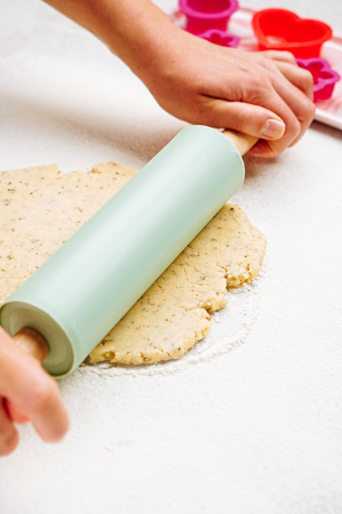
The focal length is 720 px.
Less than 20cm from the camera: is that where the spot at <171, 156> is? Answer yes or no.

No

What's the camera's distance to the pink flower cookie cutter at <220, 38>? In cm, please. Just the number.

63.3

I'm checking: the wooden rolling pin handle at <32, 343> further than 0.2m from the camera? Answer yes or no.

Yes

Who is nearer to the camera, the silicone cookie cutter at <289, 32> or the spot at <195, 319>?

spot at <195, 319>

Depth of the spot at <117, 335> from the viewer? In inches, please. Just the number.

17.2

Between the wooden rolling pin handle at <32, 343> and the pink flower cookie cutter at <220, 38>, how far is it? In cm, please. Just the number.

35.8

